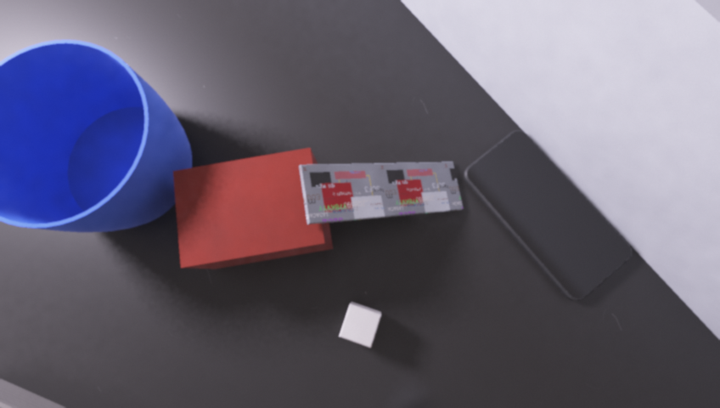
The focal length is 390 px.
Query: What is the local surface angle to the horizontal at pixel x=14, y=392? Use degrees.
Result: 90
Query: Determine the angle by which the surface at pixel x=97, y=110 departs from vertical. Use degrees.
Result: 15
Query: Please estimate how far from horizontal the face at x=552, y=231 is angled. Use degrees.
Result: 0
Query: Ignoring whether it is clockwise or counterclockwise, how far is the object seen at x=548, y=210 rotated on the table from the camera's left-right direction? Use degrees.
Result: 52
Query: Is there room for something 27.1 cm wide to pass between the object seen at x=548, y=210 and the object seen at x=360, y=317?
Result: no
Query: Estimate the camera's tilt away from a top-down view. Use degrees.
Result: 10
